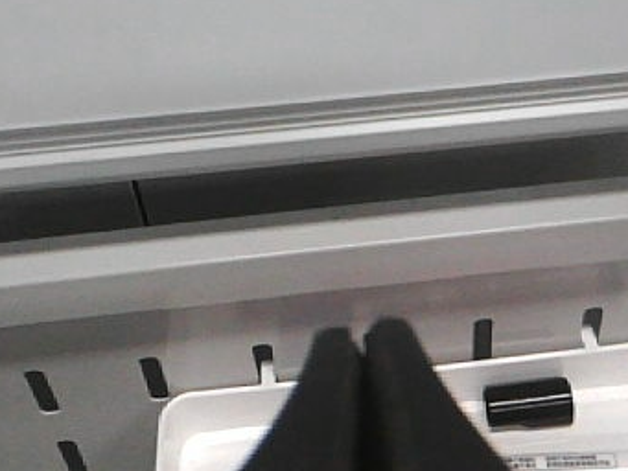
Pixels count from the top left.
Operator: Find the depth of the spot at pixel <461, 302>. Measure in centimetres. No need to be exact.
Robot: About 32 cm
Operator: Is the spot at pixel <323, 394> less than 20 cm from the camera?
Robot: Yes
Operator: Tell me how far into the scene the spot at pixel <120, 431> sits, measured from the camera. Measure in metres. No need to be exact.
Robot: About 0.36 m
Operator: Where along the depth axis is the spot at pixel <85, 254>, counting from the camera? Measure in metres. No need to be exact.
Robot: About 0.29 m
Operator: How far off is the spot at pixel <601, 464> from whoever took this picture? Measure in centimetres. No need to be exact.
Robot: About 32 cm
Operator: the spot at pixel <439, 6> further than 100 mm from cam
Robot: Yes
